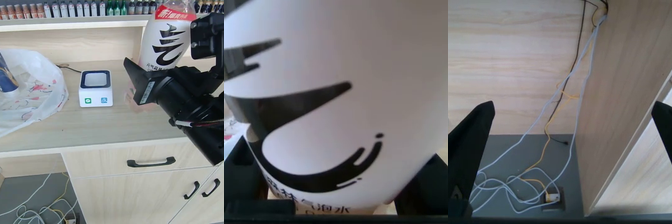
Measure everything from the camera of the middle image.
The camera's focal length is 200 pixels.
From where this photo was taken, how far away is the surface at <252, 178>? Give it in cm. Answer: ~7.2cm
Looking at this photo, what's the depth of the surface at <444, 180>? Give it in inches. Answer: ~3.1in
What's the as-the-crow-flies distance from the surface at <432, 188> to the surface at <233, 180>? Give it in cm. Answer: ~7.1cm
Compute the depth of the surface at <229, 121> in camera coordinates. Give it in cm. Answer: ~46.6cm
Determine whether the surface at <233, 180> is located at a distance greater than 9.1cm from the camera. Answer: No
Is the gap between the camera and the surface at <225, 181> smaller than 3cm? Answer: No
